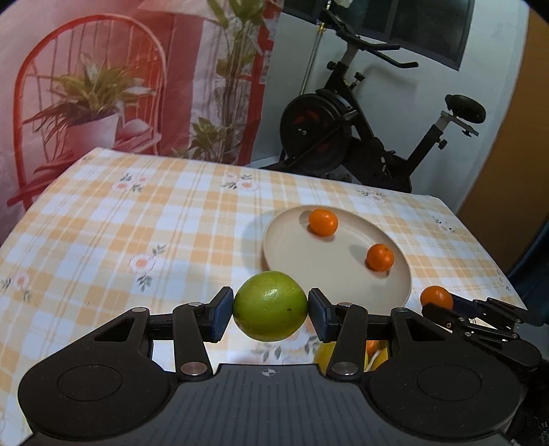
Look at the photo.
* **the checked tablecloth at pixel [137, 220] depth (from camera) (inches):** 12.4
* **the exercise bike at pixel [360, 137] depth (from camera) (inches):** 46.7
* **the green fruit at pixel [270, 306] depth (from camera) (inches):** 5.3
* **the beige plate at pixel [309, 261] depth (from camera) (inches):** 12.3
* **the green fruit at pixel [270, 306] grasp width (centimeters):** 4.2
